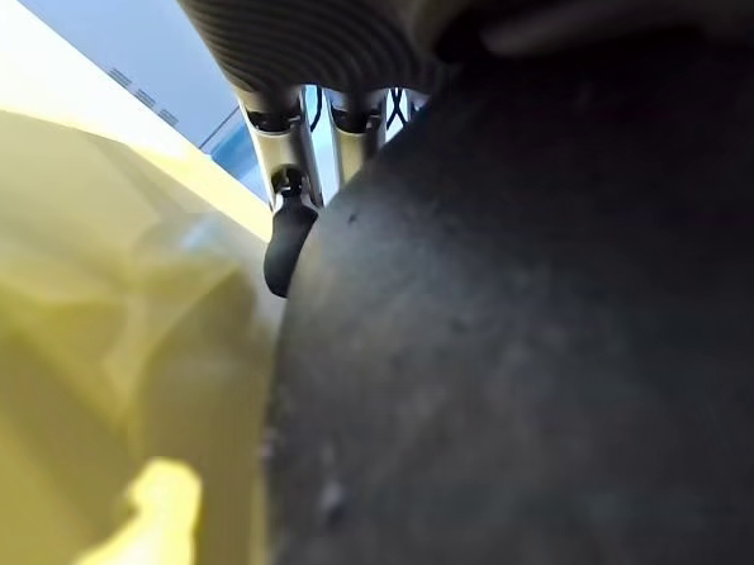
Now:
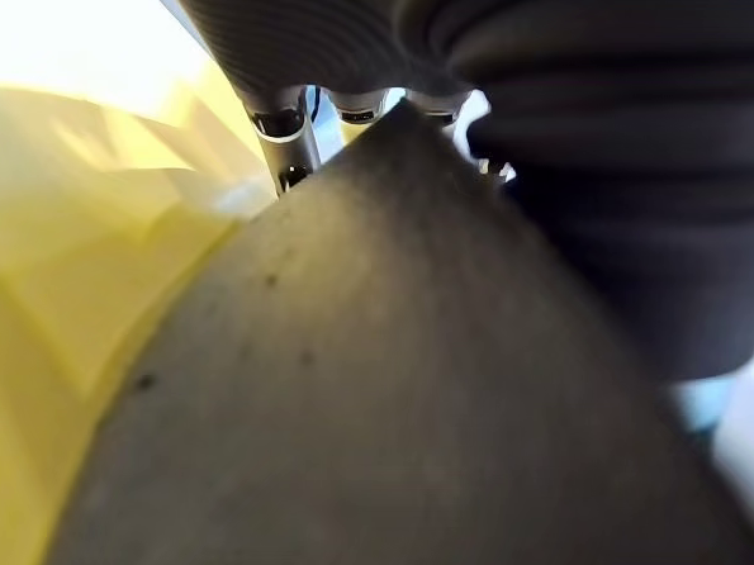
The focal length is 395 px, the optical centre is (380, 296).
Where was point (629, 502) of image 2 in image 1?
on the gripper
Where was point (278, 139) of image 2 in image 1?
on the gripper
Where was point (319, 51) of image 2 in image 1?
on the gripper
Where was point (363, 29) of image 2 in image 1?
on the gripper
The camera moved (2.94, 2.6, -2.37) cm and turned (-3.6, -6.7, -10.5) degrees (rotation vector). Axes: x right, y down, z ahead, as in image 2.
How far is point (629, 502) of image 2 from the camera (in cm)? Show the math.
Same point in image 1: it moves with the camera, so can't triangulate
Depth by eye ≈ 4.0 cm
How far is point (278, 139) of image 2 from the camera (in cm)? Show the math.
Same point in image 1: it moves with the camera, so can't triangulate
Depth by eye ≈ 11.6 cm
